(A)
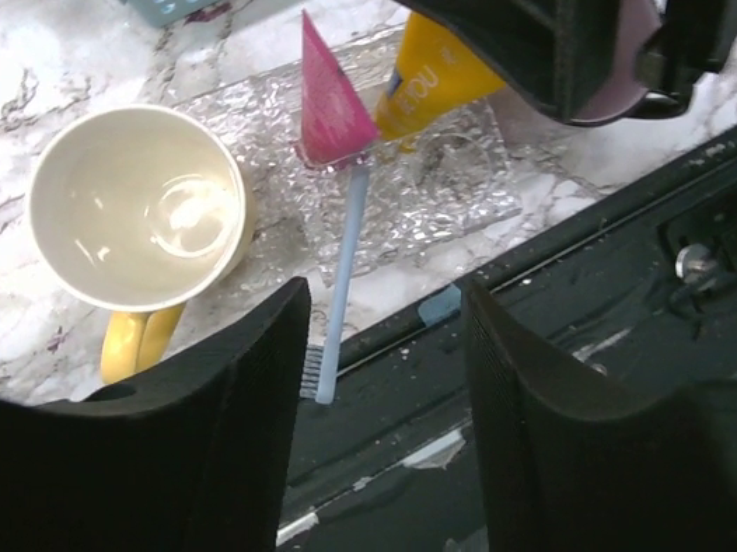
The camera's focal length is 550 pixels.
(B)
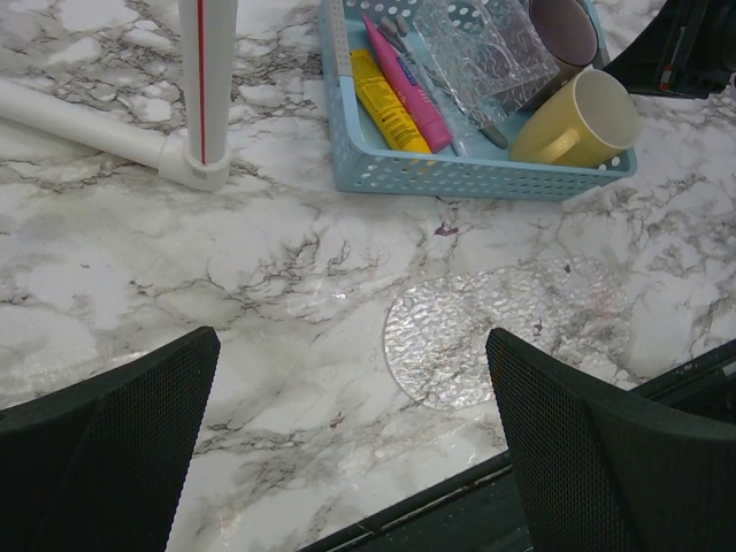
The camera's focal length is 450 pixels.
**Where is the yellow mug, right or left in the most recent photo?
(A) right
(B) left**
A

